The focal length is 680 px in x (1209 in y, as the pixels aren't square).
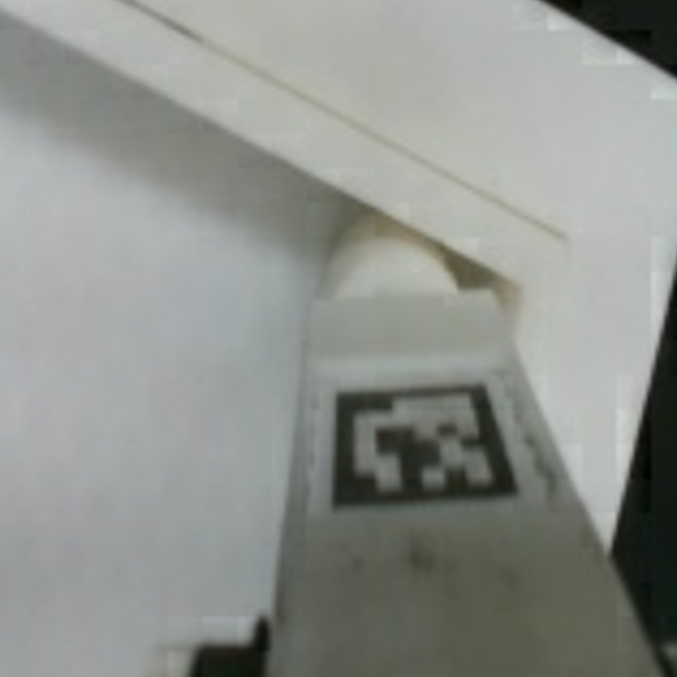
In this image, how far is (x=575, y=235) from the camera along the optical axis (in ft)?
0.40

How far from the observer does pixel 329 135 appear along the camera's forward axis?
120 millimetres

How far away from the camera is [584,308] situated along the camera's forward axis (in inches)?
4.88

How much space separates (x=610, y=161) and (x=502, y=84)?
0.02 m

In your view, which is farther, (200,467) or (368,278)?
(200,467)

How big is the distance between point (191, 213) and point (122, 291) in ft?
0.06

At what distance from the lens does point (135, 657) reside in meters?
0.17

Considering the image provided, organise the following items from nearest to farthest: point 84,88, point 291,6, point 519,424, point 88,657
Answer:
point 519,424 < point 291,6 < point 84,88 < point 88,657

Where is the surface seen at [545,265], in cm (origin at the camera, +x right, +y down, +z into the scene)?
(3.8, -0.8, 12.3)

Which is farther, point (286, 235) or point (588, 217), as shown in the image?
point (286, 235)

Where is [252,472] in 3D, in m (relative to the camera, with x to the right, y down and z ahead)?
(-0.020, 0.017, 0.158)

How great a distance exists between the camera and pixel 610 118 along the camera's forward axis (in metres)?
0.12

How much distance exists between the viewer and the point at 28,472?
159 mm

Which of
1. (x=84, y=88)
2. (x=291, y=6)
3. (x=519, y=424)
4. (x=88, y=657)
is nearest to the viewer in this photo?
(x=519, y=424)

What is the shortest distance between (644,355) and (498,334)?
44mm

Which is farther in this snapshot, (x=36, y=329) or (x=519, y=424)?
(x=36, y=329)

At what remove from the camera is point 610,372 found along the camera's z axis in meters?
0.13

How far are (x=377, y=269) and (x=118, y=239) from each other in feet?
0.20

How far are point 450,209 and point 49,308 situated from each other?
3.50 inches

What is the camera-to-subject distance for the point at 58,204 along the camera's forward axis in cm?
14.9

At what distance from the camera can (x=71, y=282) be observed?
0.15 metres

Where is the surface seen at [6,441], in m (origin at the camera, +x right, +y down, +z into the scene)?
(-0.074, 0.013, 0.158)
